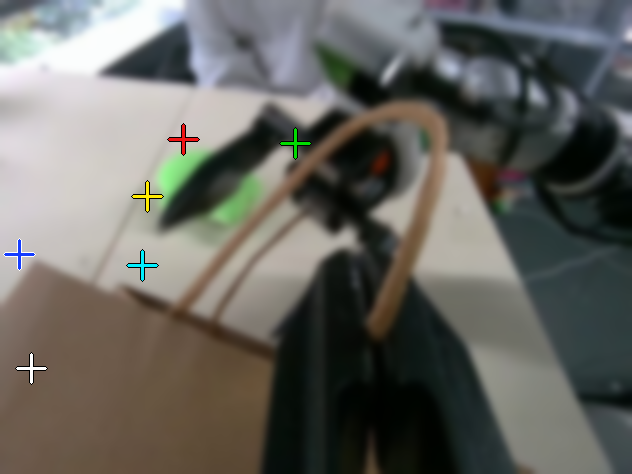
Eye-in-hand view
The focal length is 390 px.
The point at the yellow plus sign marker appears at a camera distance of 40.6 cm.
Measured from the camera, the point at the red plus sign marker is 49.0 cm away.
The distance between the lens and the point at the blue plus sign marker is 33.2 cm.
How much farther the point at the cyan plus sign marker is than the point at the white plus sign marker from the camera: 23.5 cm.
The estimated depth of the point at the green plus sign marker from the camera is 19.8 cm.
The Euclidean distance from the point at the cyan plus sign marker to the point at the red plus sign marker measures 21.0 cm.
